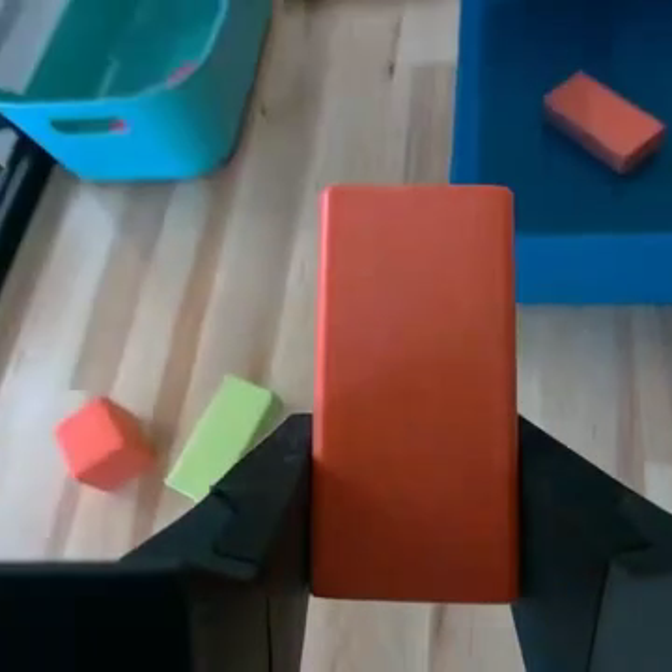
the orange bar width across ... 29 mm
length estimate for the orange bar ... 61 mm
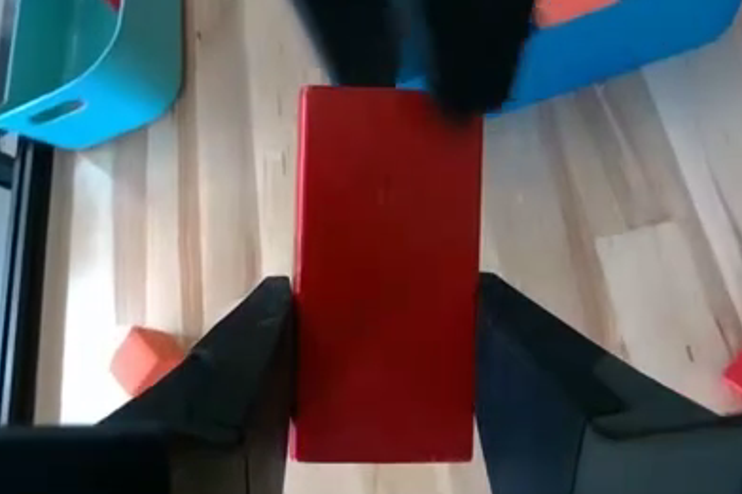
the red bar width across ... 29 mm
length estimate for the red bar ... 58 mm
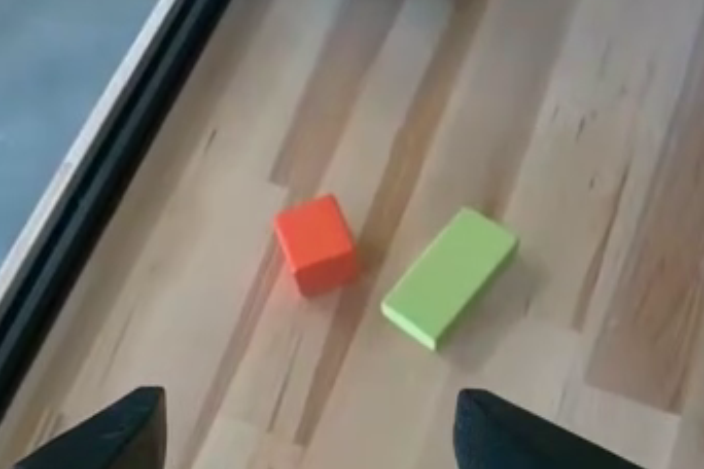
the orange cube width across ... 31 mm
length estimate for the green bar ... 62 mm
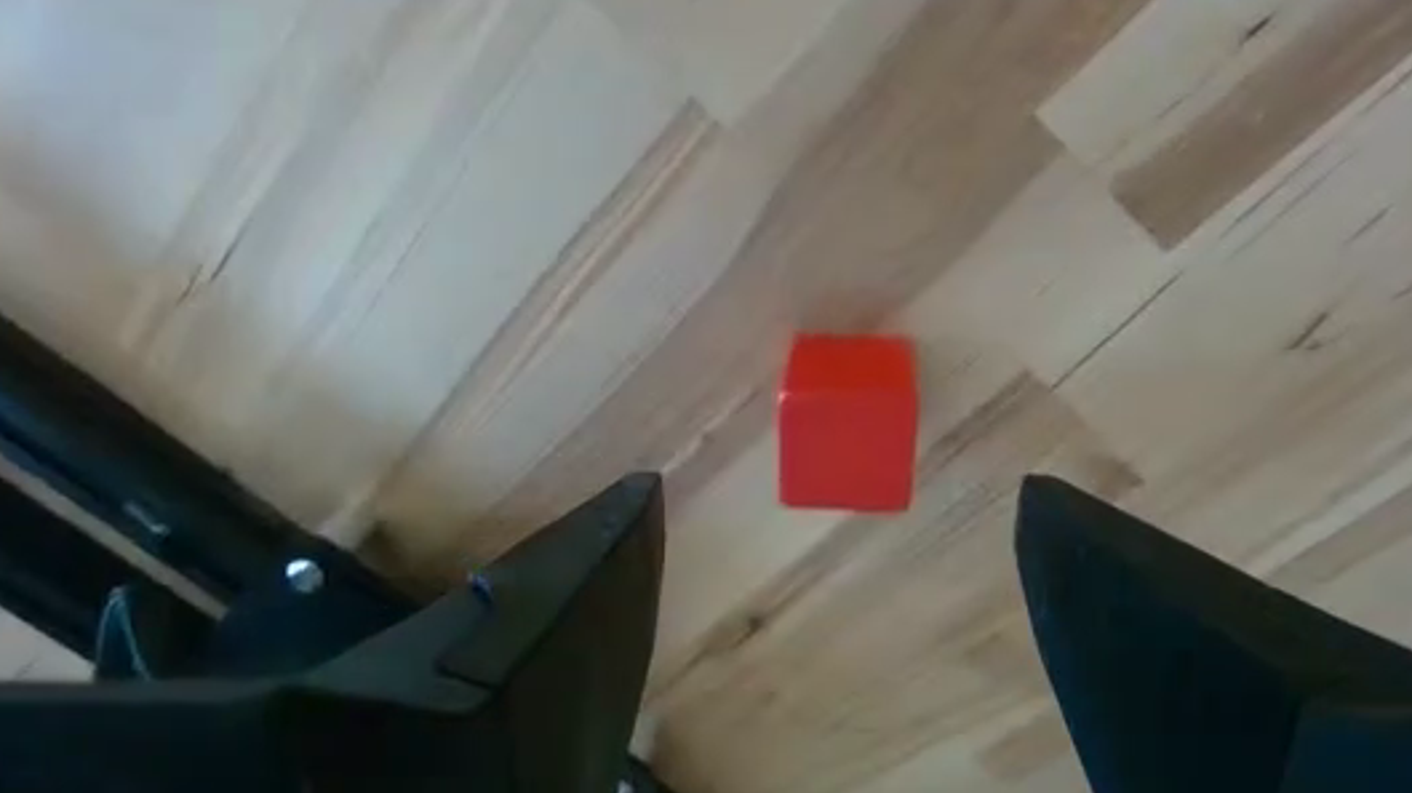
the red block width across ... 29 mm
